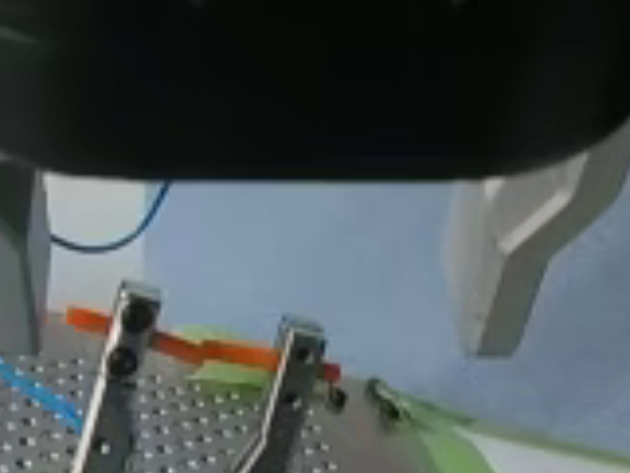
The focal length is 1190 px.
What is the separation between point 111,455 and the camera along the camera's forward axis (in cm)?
16.8

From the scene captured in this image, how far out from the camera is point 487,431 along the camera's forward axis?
0.685 metres

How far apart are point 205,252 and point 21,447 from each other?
35.2 centimetres

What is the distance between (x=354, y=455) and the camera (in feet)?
1.880

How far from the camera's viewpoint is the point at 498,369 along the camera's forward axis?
29.48 inches

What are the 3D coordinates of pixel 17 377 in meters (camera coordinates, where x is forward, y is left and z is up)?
(0.528, 0.135, -0.064)

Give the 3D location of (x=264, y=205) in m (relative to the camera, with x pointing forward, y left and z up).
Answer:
(0.877, 0.037, 0.023)

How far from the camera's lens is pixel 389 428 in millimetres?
623

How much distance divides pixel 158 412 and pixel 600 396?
1.044 feet

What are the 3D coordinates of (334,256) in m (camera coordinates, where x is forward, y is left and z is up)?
(0.834, -0.013, -0.014)

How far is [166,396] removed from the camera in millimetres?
571

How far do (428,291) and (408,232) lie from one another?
7.7cm

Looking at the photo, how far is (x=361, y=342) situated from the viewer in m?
0.751

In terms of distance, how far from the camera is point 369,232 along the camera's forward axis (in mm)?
869

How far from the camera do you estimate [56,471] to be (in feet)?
1.528
